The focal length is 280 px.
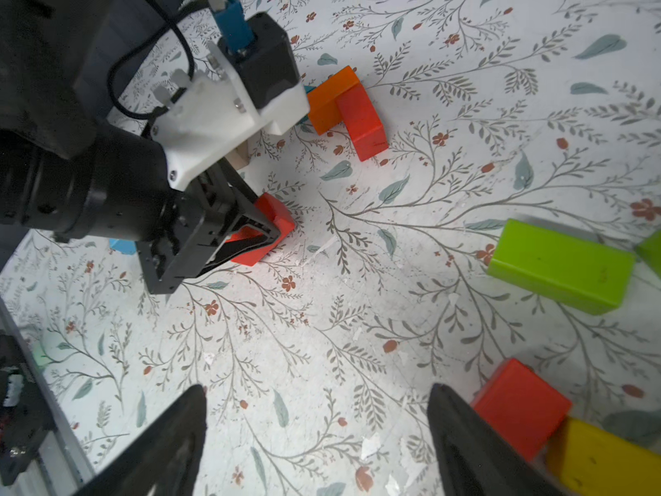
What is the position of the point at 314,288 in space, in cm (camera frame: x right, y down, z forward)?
(-1.5, 3.3, 24.5)

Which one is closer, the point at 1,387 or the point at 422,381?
the point at 422,381

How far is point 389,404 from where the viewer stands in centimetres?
19.5

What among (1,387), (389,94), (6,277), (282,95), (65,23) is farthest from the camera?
(6,277)

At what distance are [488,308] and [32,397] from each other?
49.8 centimetres

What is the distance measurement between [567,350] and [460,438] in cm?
14.1

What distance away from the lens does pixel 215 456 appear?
0.741ft

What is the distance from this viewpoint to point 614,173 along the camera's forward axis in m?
0.193

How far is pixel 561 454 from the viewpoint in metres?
0.140

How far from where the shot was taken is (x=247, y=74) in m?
0.148

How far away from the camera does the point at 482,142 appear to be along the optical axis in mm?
234

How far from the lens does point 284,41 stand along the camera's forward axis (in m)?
0.150

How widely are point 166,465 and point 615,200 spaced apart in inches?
10.62

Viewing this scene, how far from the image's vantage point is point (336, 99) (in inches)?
10.78

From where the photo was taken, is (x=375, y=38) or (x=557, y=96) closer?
(x=557, y=96)

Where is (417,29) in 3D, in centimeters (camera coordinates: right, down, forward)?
(9.5, -22.4, 30.5)

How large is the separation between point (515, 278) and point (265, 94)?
185 millimetres
